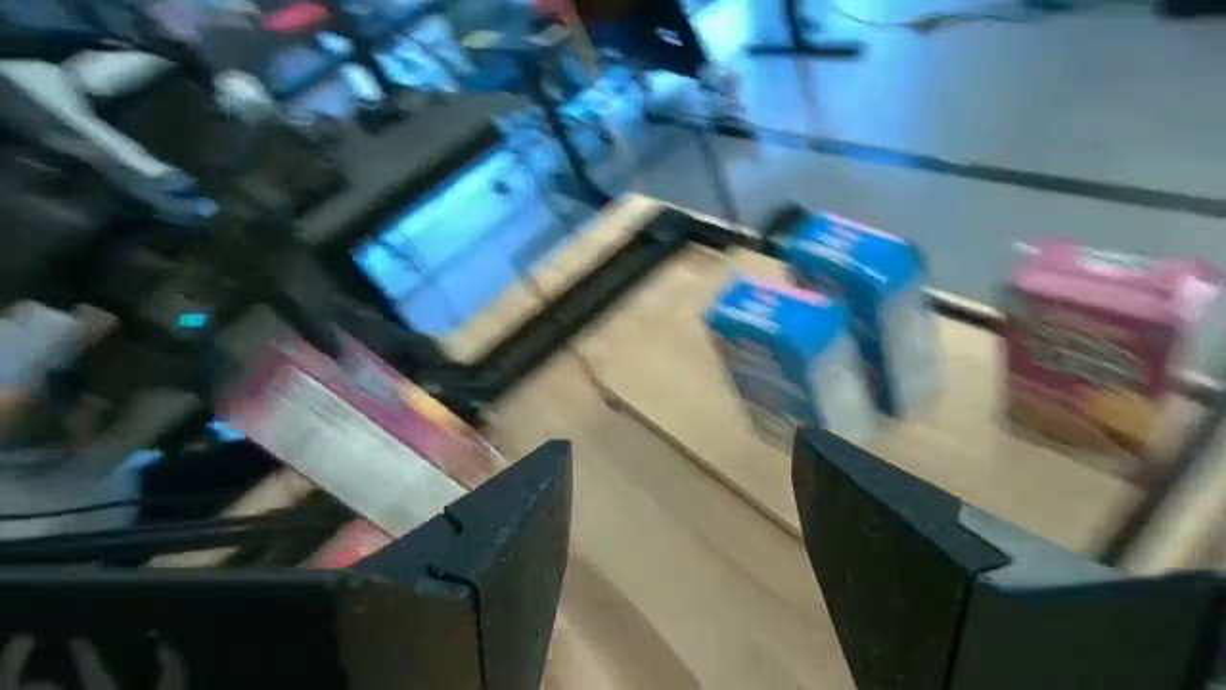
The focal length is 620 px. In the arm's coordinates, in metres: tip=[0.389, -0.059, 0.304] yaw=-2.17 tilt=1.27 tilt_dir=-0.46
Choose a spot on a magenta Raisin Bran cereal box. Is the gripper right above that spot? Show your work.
Magenta Raisin Bran cereal box: pixel (1104, 307)
Going straight down, the gripper lands: below the image
Error right in the image ≈ 0.151 m
Error up in the image ≈ 0.146 m
Image right, in the arm's axes = (cos(yaw), sin(yaw)) = (cos(-2.17), sin(-2.17)) = (-0.564, -0.826)
Image up, in the arm's axes = (-sin(yaw), cos(yaw)) = (0.826, -0.564)
Move = error right × image right + error up × image up = 0.151 × (-0.564, -0.826) + 0.146 × (0.826, -0.564) = (0.035, -0.207) m
New position = tip + move = (0.389, -0.059) + (0.035, -0.207) = (0.424, -0.266) m
Distance to move = √(0.035² + (-0.207)²) = 0.210 m
Lined up (within 0.02 m)? 0.210 ≥ 0.02, so no
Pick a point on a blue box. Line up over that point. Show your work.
Blue box: pixel (776, 324)
Going straight down, the gripper lands: below the image
Error right in the image ≈ 0.017 m
Error up in the image ≈ 0.195 m
Image right, in the arm's axes = (cos(yaw), sin(yaw)) = (cos(-2.17), sin(-2.17)) = (-0.564, -0.826)
Image up, in the arm's axes = (-sin(yaw), cos(yaw)) = (0.826, -0.564)
Move = error right × image right + error up × image up = 0.017 × (-0.564, -0.826) + 0.195 × (0.826, -0.564) = (0.151, -0.124) m
New position = tip + move = (0.389, -0.059) + (0.151, -0.124) = (0.540, -0.183) m
Distance to move = √(0.151² + (-0.124)²) = 0.195 m
Lined up already (within 0.02 m)? 0.195 ≥ 0.02, so no
